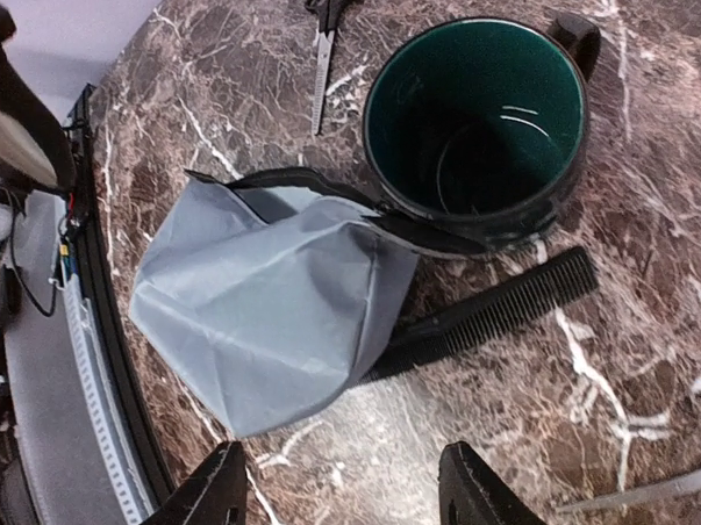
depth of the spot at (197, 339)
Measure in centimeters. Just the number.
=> 14.7
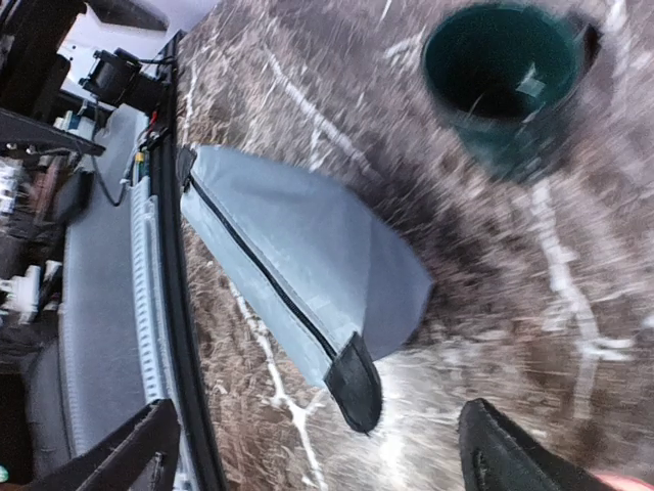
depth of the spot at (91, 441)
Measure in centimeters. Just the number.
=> 47.4
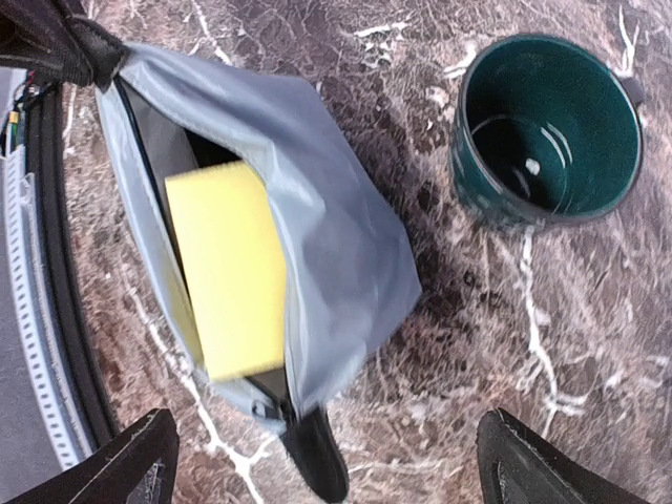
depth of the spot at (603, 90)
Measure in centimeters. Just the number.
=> 12.2
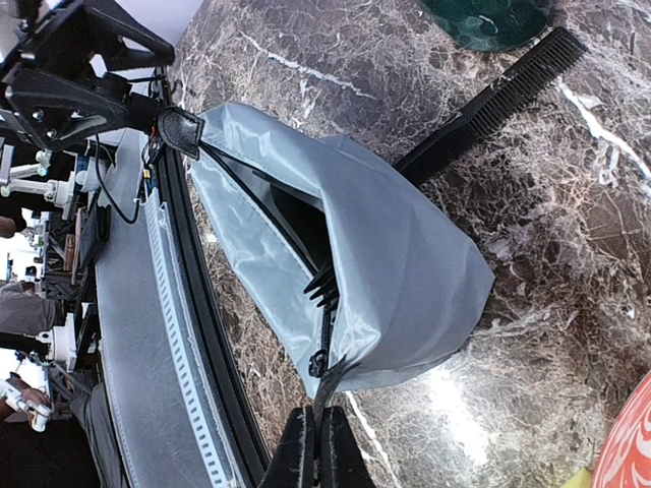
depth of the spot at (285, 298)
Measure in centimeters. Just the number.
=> 17.0
